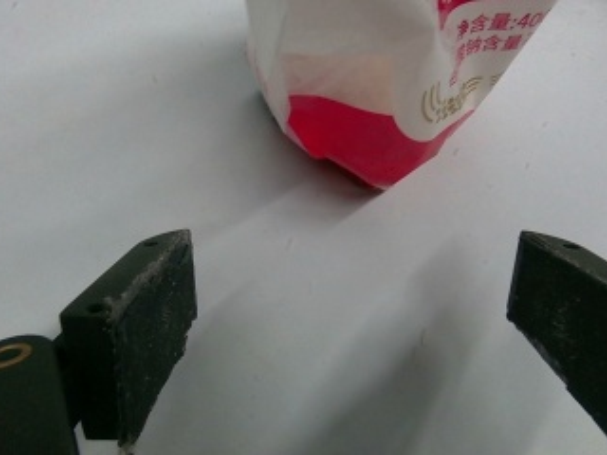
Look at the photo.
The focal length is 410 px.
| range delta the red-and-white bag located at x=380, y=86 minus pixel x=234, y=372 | -0.020 metres. |
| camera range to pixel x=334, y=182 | 0.146 metres. |
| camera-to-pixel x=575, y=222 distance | 0.148 metres. |
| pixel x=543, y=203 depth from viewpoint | 0.151 metres. |
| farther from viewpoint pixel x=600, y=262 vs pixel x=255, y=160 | Pixel x=255, y=160. |
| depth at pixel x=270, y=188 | 0.142 metres. |
